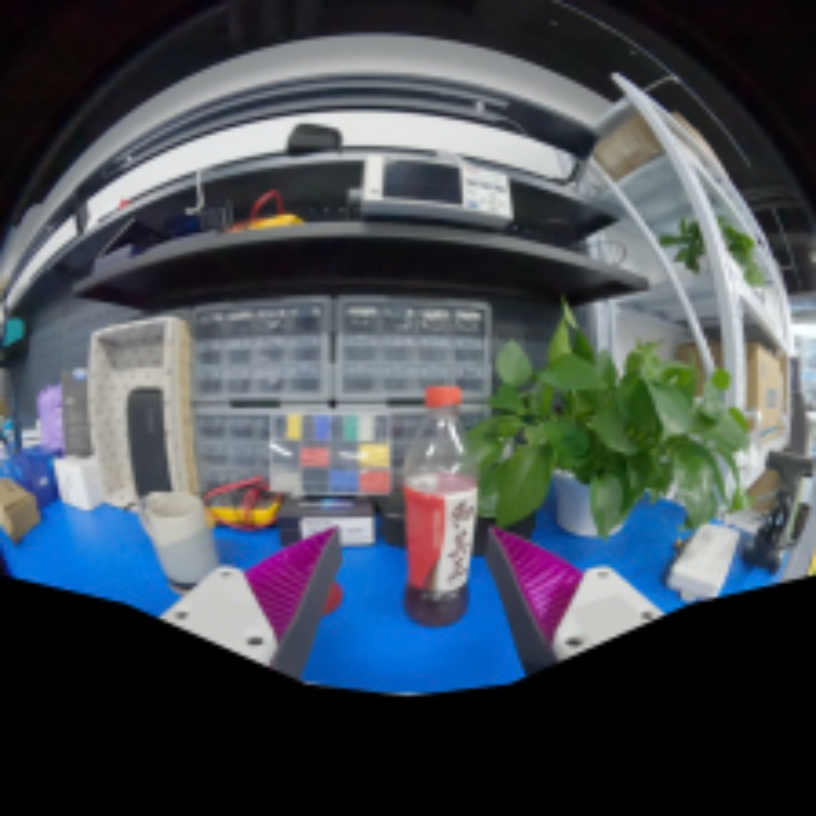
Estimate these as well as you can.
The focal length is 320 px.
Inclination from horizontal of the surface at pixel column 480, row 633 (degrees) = 0
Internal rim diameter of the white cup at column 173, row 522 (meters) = 0.07
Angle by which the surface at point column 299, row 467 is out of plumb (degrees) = 13
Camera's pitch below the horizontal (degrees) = 5
